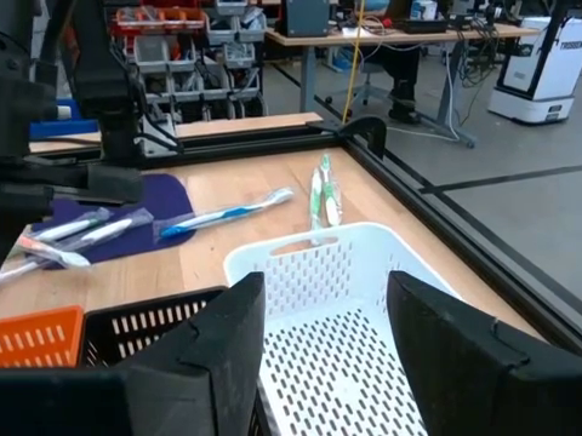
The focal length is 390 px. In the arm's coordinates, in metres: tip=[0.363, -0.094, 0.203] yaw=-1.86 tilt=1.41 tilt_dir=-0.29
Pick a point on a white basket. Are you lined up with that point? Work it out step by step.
White basket: pixel (335, 386)
Going straight down, the gripper lands: below the picture
Offset right in the picture ≈ 0.028 m
Offset up in the picture ≈ 0.113 m
Picture right, in the arm's axes = (cos(yaw), sin(yaw)) = (cos(-1.86), sin(-1.86)) = (-0.285, -0.958)
Picture up, in the arm's axes = (-sin(yaw), cos(yaw)) = (0.958, -0.285)
Move = offset right × picture right + offset up × picture up = 0.028 × (-0.285, -0.958) + 0.113 × (0.958, -0.285) = (0.100, -0.059) m
Goal = tip + move = (0.363, -0.094) + (0.100, -0.059) = (0.463, -0.153) m
Distance to move = √(0.100² + (-0.059)²) = 0.116 m
Lined up (within 0.02 m)? 0.116 ≥ 0.02, so no
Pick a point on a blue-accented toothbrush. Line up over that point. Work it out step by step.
Blue-accented toothbrush: pixel (280, 195)
Going straight down, the gripper lands: below the picture
Offset right in the picture ≈ -0.018 m
Offset up in the picture ≈ 0.395 m
Picture right, in the arm's axes = (cos(yaw), sin(yaw)) = (cos(-1.86), sin(-1.86)) = (-0.285, -0.958)
Picture up, in the arm's axes = (-sin(yaw), cos(yaw)) = (0.958, -0.285)
Move = offset right × picture right + offset up × picture up = -0.018 × (-0.285, -0.958) + 0.395 × (0.958, -0.285) = (0.384, -0.095) m
Goal = tip + move = (0.363, -0.094) + (0.384, -0.095) = (0.747, -0.189) m
Distance to move = √(0.384² + (-0.095)²) = 0.396 m
Lined up already (within 0.02 m)? 0.396 ≥ 0.02, so no
